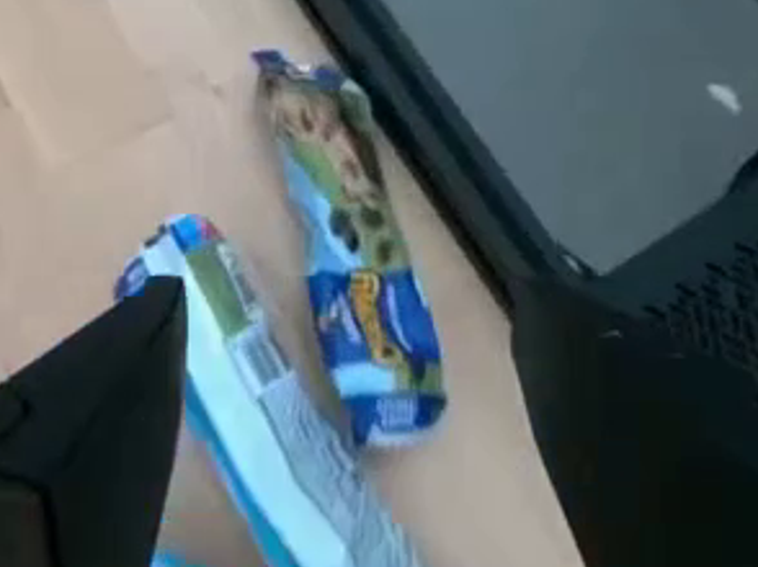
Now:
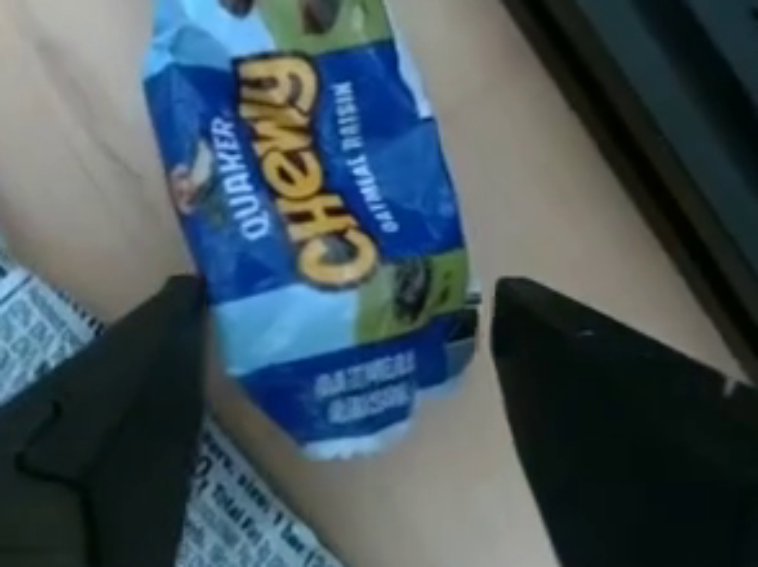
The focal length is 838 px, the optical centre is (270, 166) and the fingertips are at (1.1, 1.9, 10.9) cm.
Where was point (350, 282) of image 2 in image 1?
[392, 365]
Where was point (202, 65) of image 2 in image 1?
[334, 271]
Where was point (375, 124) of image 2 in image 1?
[403, 304]
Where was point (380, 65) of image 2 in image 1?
[406, 279]
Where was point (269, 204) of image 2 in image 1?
[359, 330]
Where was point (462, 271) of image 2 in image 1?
[439, 373]
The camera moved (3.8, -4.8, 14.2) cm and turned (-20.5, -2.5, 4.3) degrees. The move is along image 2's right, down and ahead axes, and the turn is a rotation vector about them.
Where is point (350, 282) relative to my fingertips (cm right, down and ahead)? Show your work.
In image 1: (392, 365)
Lens distortion: small
With the camera's turn undone = (392, 365) rotated by (20.5, 2.5, -4.3) degrees = (431, 51)
Disparity in y = 51 - 282 = -231 px
Pixels from centre = 51 - 166 = -115 px
Depth = (focal length × move down - pixels from centre × move ahead) / disparity = (838 × (-4.8) - (-115) × 14.2) / (-231) = (-4022.4 - (-1633)) / (-231) = -2389.4 / (-231) = 10.3 cm
Right of the camera = (x - centre x) × depth / focal length = (350 - 270) × 10.3 / 838 = 1.0 cm
Down from the camera = (y - centre y) × depth / focal length = (282 - 166) × 10.3 / 838 = 1.4 cm
From the fingertips = (right, down, depth) - fingertips = (1.0, 1.4, 10.3) - (1.1, 1.9, 10.9) = (-0.1, -0.5, -0.6) cm
Would closing now pinch that exact spot? yes
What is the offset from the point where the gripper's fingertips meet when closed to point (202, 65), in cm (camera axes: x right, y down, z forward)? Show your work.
In image 1: (334, 271)
Lens distortion: small
With the camera's turn undone = (334, 271) rotated by (20.5, 2.5, -4.3) degrees = (369, -40)
Disparity in x = 369 - 202 = 167 px
Pixels from centre = 369 - 270 = 99 px
Depth = (focal length × move right - pixels from centre × move ahead) / disparity = (838 × 3.8 - 99 × 14.2) / 167 = (3184.4 - 1405.8) / 167 = 1778.6 / 167 = 10.7 cm
Right of the camera = (x - centre x) × depth / focal length = (202 - 270) × 10.7 / 838 = -0.9 cm
Down from the camera = (y - centre y) × depth / focal length = (65 - 166) × 10.7 / 838 = -1.3 cm
From the fingertips = (right, down, depth) - fingertips = (-0.9, -1.3, 10.7) - (1.1, 1.9, 10.9) = (-2.0, -3.2, -0.2) cm
Would closing now pinch that exact spot? no
